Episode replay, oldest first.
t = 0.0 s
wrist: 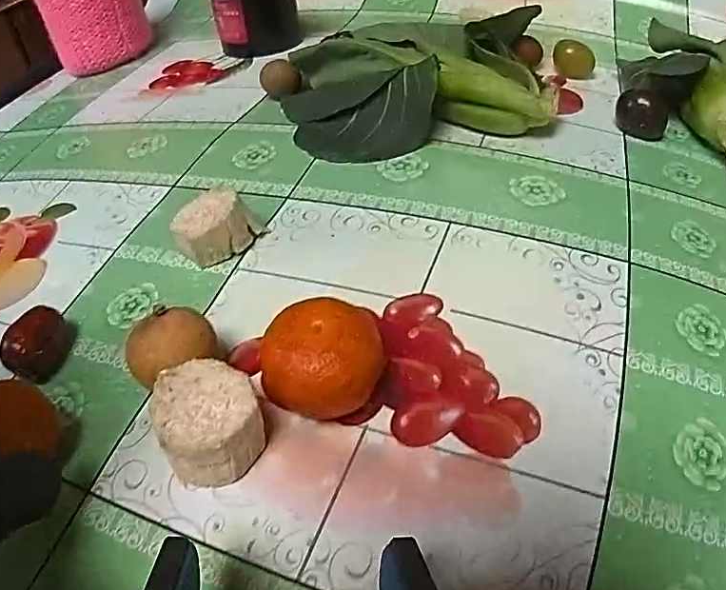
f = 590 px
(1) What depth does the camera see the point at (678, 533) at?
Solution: 129 millimetres
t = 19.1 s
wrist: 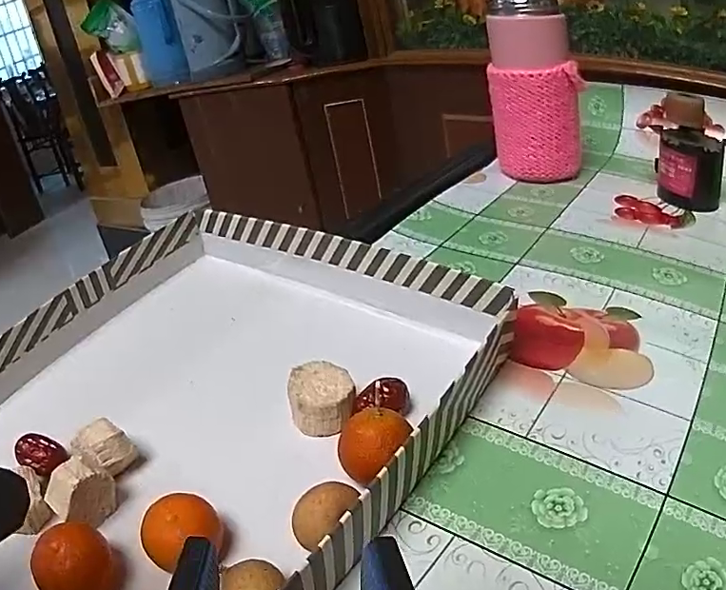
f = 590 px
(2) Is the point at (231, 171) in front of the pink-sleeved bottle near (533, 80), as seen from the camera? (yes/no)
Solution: No
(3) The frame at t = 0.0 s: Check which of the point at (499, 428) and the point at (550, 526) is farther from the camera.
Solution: The point at (499, 428)
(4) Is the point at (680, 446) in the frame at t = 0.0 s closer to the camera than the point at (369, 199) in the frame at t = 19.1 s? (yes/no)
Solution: Yes
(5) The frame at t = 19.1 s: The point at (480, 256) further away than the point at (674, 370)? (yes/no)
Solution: Yes
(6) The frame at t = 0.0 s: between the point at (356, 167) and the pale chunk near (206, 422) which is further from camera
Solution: The point at (356, 167)
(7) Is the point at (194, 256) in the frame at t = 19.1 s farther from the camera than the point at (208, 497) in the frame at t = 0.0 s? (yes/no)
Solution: Yes
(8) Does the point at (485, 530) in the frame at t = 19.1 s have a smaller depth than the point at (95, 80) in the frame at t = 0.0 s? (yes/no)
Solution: Yes
